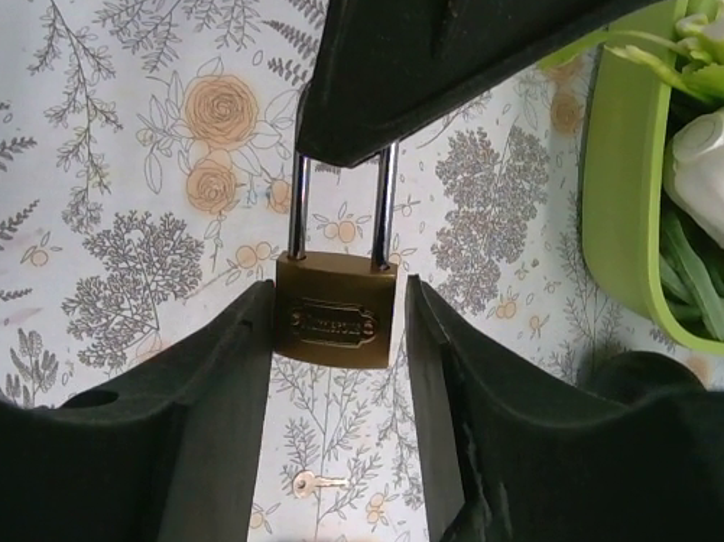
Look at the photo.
Is the small silver key leftward or rightward of the gripper?
Answer:
From what I can see, left.
how far in front of the tool tip is the small silver key, along the approach
Measure in cm.
Answer:
The small silver key: 1.3 centimeters.
What is the current distance between the fingertips and the brass padlock in cm?
Answer:
Something like 1.3 centimeters.
